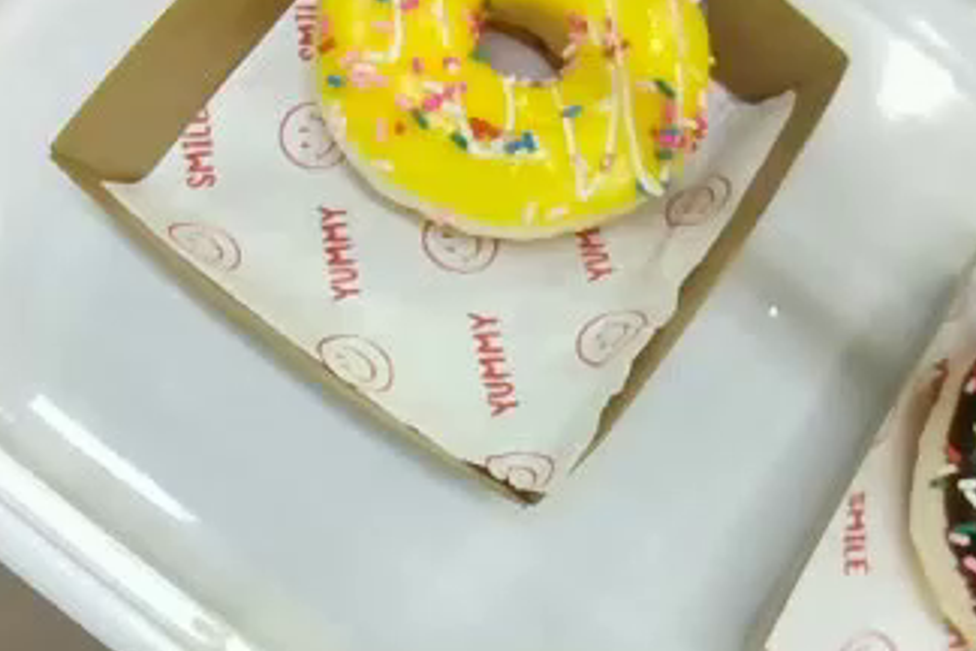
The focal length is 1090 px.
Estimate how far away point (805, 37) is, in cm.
24.3
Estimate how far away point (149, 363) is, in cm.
23.6
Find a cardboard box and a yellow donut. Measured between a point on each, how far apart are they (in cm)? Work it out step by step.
Cardboard box: at (850, 592), depth ≈ 25.2 cm
Yellow donut: at (495, 155), depth ≈ 22.9 cm
Offset across the image ≈ 13.3 cm
Depth offset = 25.2 - 22.9 = 2.3 cm
Total distance = √(offset across the image² + depth offset²) = √(13.3² + 2.3²) = 13.5 cm
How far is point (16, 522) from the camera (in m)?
0.215
